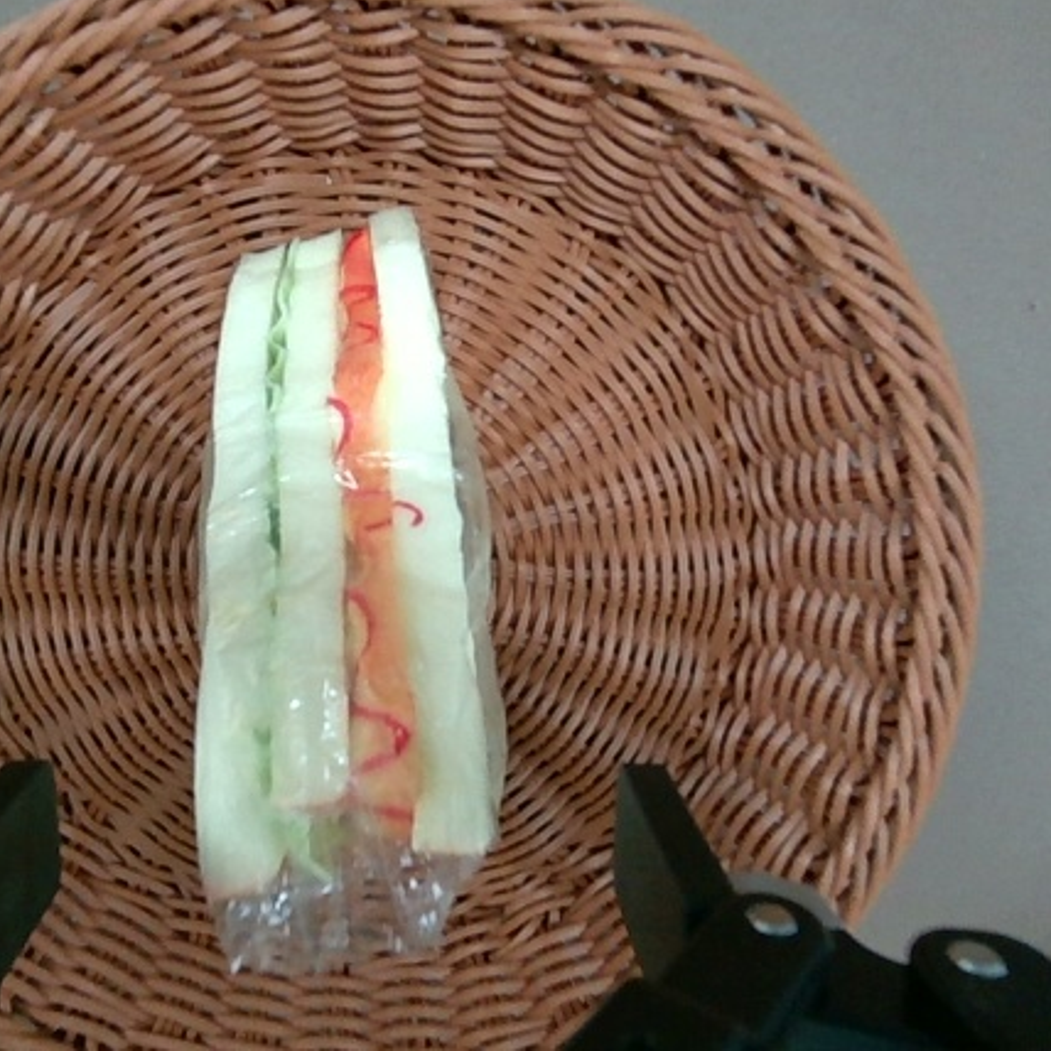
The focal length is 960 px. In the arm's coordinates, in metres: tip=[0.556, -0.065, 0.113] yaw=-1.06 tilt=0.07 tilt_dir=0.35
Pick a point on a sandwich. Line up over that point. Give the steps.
Sandwich: at (345, 585)
Where the gripper would land: (343, 779)
Error right in the picture: about 0.001 m
Error up in the picture: about 0.034 m
Picture right, in the arm's axes = (cos(yaw), sin(yaw)) = (cos(-1.06), sin(-1.06)) = (0.489, -0.872)
Picture up, in the arm's axes = (-sin(yaw), cos(yaw)) = (0.872, 0.489)
Move = error right * picture right + error up * picture up = 0.001 * (0.489, -0.872) + 0.034 * (0.872, 0.489) = (0.030, 0.016) m
New position = tip + move = (0.556, -0.065) + (0.030, 0.016) = (0.586, -0.049) m
Distance to move = sqrt(0.030^2 + 0.016^2) = 0.034 m
Already lined up (within 0.02 m)? 0.034 >= 0.02, so no
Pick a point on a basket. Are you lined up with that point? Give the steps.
Basket: at (730, 364)
Where the gripper would land: (343, 779)
Error right in the picture: about 0.098 m
Error up in the picture: about 0.070 m
Picture right, in the arm's axes = (cos(yaw), sin(yaw)) = (cos(-1.06), sin(-1.06)) = (0.489, -0.872)
Picture up, in the arm's axes = (-sin(yaw), cos(yaw)) = (0.872, 0.489)
Move = error right * picture right + error up * picture up = 0.098 * (0.489, -0.872) + 0.070 * (0.872, 0.489) = (0.109, -0.051) m
New position = tip + move = (0.556, -0.065) + (0.109, -0.051) = (0.665, -0.116) m
Distance to move = sqrt(0.109^2 + (-0.051)^2) = 0.120 m
Lined up (within 0.02 m)? 0.120 >= 0.02, so no
